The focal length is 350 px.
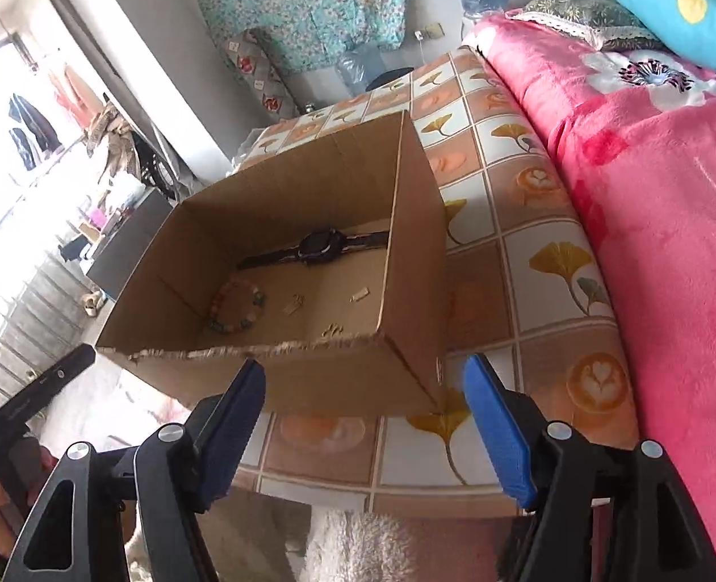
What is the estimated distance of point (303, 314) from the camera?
0.334m

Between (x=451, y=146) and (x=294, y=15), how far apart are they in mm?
1884

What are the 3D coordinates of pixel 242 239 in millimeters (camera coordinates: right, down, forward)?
(-149, -66, 429)

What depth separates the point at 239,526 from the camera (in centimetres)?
31.0

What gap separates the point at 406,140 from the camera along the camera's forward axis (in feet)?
0.795

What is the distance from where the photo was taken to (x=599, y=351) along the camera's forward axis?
0.180 m

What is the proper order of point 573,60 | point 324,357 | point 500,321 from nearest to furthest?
point 324,357, point 500,321, point 573,60

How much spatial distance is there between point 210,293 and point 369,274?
220 millimetres

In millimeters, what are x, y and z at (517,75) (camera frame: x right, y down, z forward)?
(238, -319, 407)

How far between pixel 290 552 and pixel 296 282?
35.2cm

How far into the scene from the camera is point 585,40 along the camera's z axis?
0.336 meters

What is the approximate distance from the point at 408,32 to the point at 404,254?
6.700ft

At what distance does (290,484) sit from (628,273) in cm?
28.9

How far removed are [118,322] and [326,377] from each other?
25.4 cm

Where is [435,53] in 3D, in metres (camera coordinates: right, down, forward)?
(0.453, -1.383, 1.656)

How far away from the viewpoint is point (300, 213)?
382 millimetres

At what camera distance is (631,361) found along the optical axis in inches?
6.72

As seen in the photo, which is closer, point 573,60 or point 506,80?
point 573,60

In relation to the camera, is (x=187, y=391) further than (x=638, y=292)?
Yes

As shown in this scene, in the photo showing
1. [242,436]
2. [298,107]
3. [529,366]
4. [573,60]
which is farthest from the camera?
[298,107]

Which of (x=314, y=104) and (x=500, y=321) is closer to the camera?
(x=500, y=321)

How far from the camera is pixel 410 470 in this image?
0.204 m

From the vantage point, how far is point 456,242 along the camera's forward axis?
0.302m
